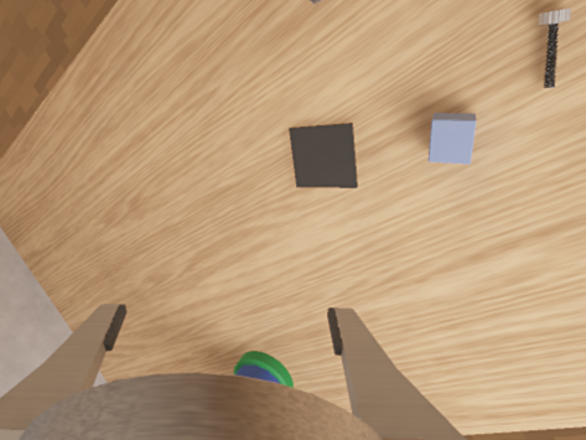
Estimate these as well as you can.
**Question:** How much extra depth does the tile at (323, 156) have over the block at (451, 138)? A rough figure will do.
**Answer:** 8 cm

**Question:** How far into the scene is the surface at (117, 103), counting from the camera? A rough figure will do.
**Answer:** 49 cm

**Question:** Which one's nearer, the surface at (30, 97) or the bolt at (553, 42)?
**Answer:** The bolt at (553, 42)

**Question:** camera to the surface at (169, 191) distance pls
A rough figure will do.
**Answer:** 52 cm

